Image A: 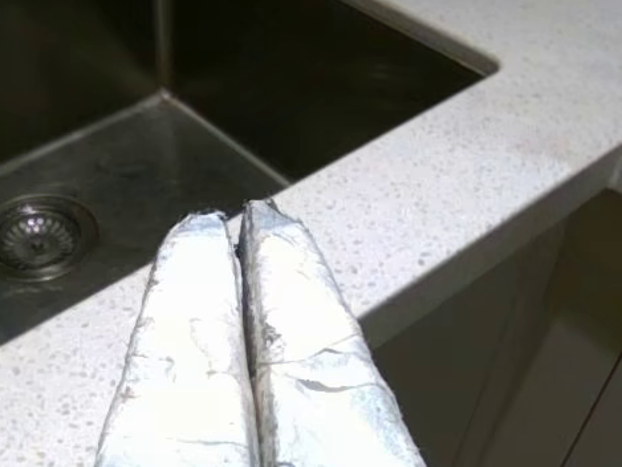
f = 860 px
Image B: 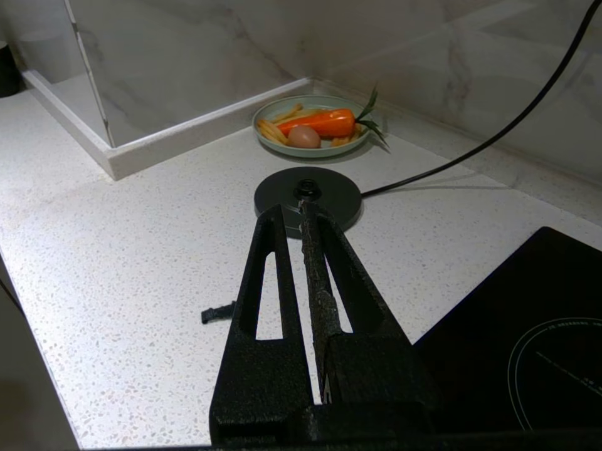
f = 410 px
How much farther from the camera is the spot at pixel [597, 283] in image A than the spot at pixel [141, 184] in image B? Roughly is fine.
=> 10 centimetres
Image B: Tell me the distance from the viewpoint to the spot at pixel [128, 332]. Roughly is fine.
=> approx. 38 centimetres
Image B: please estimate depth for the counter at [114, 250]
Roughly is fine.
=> approx. 46 centimetres
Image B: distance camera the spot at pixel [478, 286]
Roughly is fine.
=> approx. 43 centimetres
